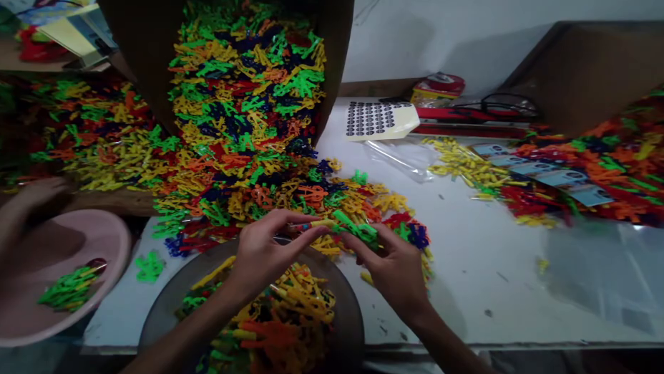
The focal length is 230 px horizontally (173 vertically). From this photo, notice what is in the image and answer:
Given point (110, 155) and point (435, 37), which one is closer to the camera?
point (110, 155)

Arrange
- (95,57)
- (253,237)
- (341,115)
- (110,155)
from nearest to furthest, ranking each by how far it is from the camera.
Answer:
(253,237) < (95,57) < (110,155) < (341,115)

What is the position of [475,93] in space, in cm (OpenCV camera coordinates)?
(64.1, -57.2, 110.4)

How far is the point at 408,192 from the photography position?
727 millimetres

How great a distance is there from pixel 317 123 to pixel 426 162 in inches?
15.83

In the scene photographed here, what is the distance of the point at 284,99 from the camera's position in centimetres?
64.8

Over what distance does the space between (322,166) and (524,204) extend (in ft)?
1.884

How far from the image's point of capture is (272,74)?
603 millimetres

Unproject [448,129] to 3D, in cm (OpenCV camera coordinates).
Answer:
(43.5, -29.5, 92.5)

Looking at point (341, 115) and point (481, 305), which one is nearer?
point (481, 305)

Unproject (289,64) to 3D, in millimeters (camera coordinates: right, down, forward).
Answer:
(-122, -478, 609)

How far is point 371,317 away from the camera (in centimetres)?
48.0

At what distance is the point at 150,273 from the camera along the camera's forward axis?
17.64 inches

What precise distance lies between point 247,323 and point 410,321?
23.7 centimetres

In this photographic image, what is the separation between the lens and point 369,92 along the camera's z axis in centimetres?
116.1

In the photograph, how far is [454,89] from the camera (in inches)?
40.08

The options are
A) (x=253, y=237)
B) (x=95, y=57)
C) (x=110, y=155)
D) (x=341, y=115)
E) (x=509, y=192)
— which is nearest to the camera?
(x=253, y=237)

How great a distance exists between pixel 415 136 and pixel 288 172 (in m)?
0.584

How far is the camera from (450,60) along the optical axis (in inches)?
41.35

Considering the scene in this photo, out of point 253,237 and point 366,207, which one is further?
point 366,207

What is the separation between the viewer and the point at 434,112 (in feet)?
2.999

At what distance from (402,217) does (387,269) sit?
0.385 metres

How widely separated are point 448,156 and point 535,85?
0.601 meters
